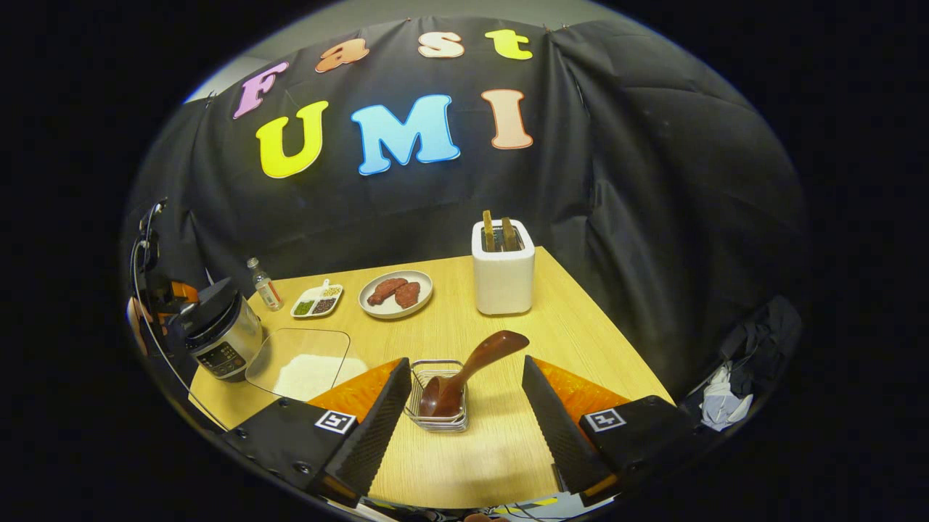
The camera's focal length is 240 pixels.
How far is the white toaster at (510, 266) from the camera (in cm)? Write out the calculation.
Actual size ≈ 11.5 cm
Edges: (474, 268), (533, 265)
Size in pixels = √((533 − 474)² + (268 − 265)²) = 59 px
Distance from the camera = focal length × actual size ÷ size in pixels = 240 × 11.5 ÷ 59 = 46.8 cm
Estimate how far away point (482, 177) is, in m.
0.814
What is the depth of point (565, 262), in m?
0.893
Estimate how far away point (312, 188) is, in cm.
68.1
